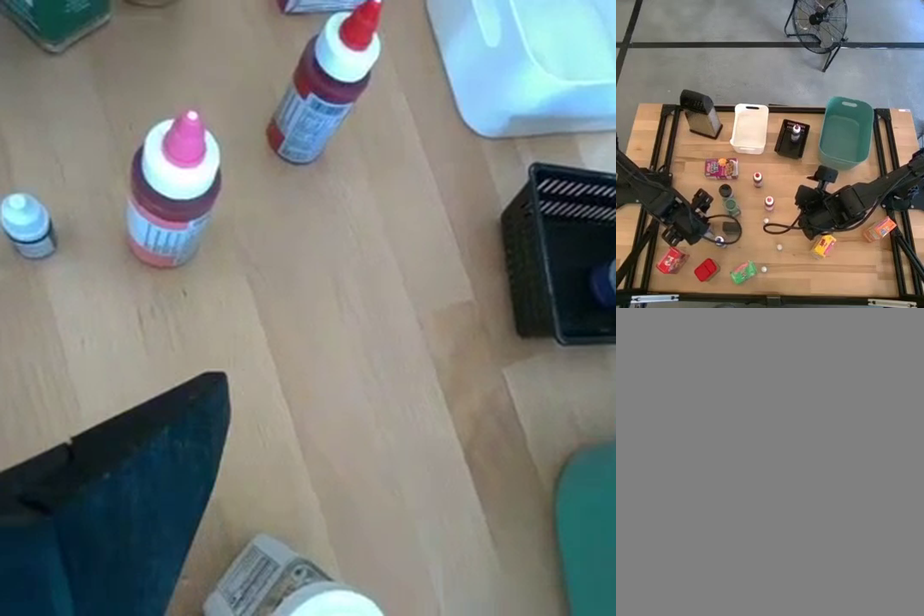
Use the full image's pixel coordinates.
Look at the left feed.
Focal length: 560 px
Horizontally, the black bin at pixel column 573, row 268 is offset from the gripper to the right.
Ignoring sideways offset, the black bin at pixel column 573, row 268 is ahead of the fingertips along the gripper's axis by 29 centimeters.
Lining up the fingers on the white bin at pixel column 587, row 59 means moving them 16 centimeters right and 8 centimeters up.
